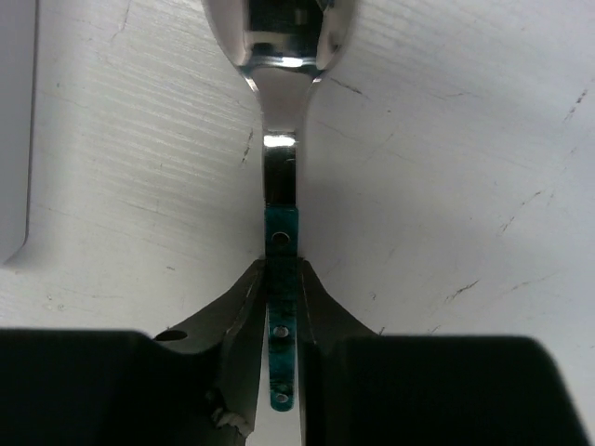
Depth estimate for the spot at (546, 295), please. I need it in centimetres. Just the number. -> 16
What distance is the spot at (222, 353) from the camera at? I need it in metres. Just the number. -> 0.06
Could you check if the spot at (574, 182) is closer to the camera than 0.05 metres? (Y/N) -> N
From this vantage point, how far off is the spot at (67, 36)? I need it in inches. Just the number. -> 4
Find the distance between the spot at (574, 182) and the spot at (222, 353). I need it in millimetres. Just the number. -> 138
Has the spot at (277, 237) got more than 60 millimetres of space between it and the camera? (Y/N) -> Y
